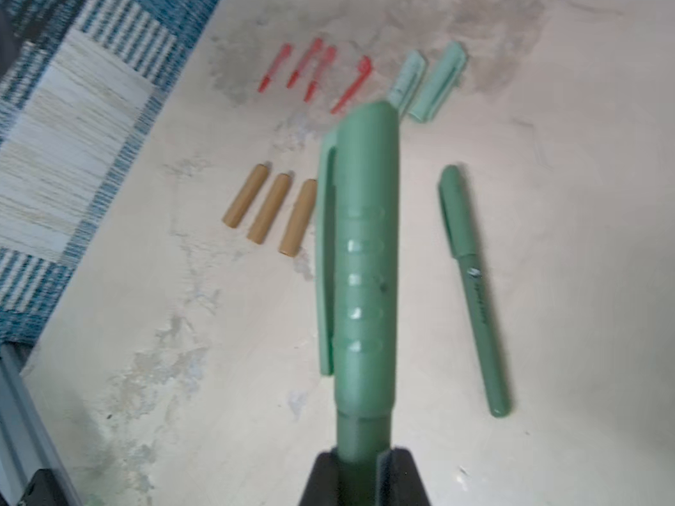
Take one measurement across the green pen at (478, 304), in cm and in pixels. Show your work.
Physical size ≈ 13.7 cm
Edges: (445, 166), (505, 415)
Size in pixels = √((505 - 445)² + (415 - 166)²) = 256 px
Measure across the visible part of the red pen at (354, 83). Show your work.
Physical size ≈ 4.7 cm
Edges: (340, 110), (369, 58)
Size in pixels = √((369 - 340)² + (110 - 58)²) = 60 px
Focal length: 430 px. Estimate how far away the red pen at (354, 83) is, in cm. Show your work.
Depth = focal length · physical size / size in pixels = 430 · 4.7 / 60 = 33.7 cm
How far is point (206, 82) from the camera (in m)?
0.494
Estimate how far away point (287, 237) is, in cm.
32.6
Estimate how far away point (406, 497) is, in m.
0.078
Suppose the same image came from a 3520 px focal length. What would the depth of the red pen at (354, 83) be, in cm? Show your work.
Depth = focal length · physical size / size in pixels = 3520 · 4.7 / 60 = 275.7 cm
